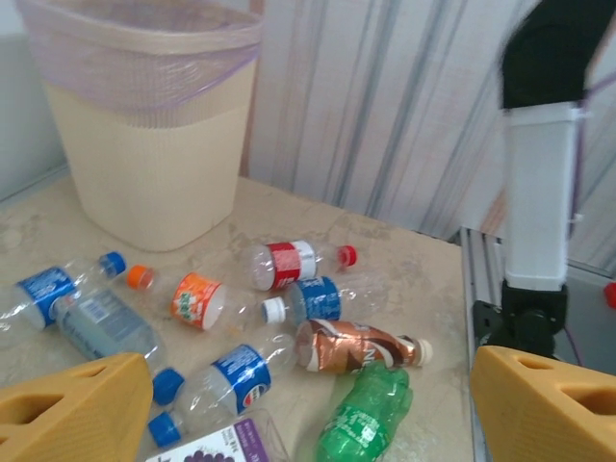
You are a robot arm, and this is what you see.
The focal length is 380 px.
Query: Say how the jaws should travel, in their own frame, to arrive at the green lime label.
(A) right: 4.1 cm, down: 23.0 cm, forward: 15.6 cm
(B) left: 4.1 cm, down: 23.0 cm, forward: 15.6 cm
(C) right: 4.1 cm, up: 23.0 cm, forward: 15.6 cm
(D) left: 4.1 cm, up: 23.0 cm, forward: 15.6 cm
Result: (A)
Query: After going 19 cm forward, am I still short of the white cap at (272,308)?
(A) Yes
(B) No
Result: (A)
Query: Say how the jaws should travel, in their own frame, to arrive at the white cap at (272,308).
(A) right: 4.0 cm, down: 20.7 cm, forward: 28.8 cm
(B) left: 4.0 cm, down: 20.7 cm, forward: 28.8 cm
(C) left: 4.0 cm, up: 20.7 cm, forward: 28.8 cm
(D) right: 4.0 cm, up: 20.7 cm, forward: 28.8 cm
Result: (B)
